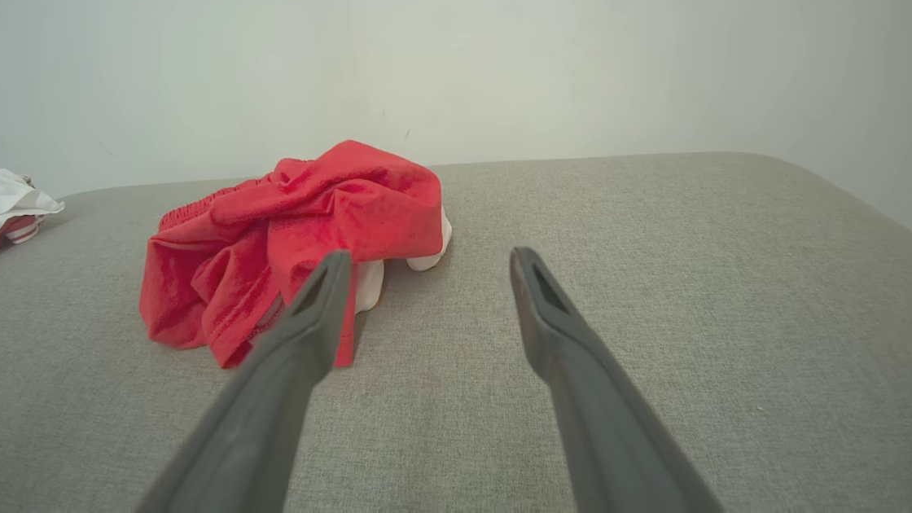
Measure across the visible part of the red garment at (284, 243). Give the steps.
Physical size ≈ 20.6 cm
Edges: (145, 321), (421, 167)
Apparent size = √((421 - 145)² + (321 - 167)²) = 316 px
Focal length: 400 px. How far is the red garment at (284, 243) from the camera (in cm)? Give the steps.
Depth = focal length · physical size / apparent size = 400 · 20.6 / 316 = 26.1 cm
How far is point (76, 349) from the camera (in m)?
0.270
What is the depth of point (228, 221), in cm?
23.2
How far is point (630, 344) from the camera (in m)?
0.232
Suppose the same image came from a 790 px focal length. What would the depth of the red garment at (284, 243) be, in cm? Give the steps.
Depth = focal length · physical size / apparent size = 790 · 20.6 / 316 = 51.5 cm
